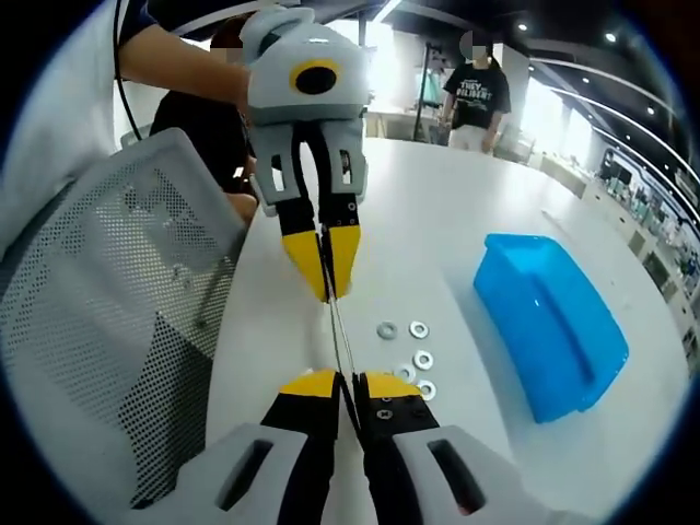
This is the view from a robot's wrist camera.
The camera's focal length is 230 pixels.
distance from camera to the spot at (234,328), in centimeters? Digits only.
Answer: 16.1
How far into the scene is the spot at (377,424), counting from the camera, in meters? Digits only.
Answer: 0.065
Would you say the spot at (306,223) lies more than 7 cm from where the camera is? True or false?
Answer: True
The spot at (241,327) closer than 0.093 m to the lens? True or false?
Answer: False
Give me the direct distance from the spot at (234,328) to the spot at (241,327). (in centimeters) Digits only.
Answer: 0.6
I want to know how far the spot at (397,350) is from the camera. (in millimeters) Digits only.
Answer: 157
